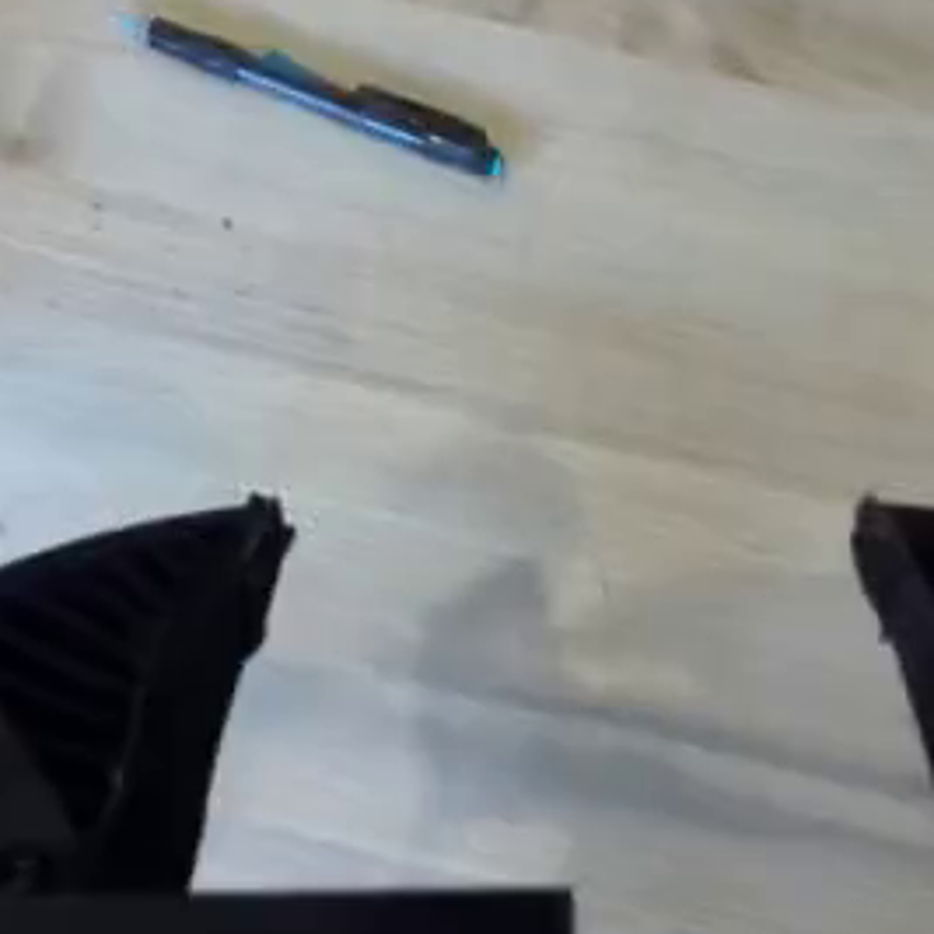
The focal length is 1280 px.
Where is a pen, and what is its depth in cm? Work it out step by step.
Pixel: (327, 96)
Edge pixels: (146, 23), (502, 161)
Size in the image = sqrt((502 - 146)**2 + (161 - 23)**2) = 382 px
Real size ~ 13.1 cm
Depth = focal length * real size / size in the image = 1280 * 13.1 / 382 = 43.9 cm
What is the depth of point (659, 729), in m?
0.420
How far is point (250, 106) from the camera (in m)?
0.443
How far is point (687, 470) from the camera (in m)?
0.430
